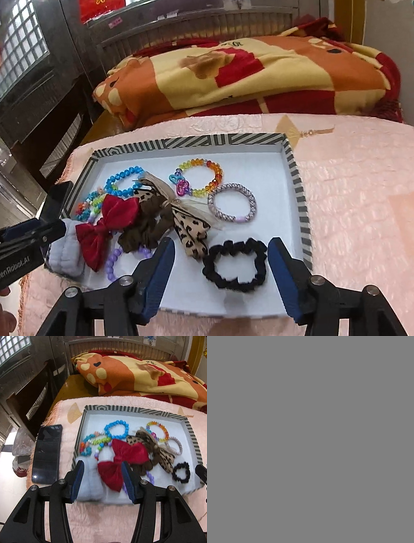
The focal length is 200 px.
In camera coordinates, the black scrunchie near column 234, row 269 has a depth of 18.6 cm.
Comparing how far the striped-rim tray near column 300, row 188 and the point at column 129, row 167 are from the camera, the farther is the point at column 129, row 167.
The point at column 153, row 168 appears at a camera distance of 30.9 cm.
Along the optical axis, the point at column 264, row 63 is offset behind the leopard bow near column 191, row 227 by 9.8 cm.
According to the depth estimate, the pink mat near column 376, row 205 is 19.7 cm from the camera.
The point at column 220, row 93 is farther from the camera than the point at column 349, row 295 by 26.8 cm.
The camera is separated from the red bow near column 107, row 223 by 21.9 cm.
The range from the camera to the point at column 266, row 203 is 23.2 cm.
